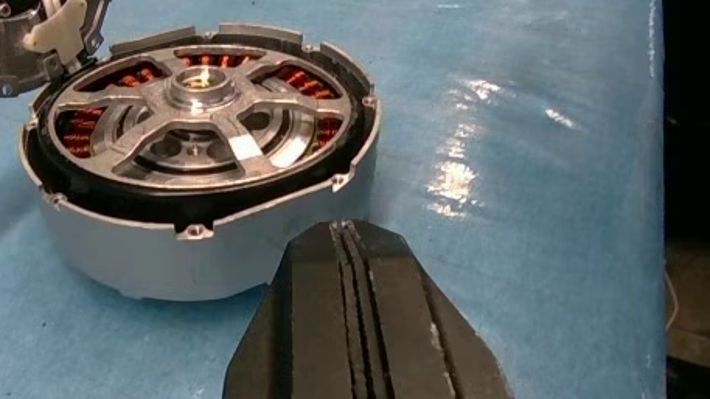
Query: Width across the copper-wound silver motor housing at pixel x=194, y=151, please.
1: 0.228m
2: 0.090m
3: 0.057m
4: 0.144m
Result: 2
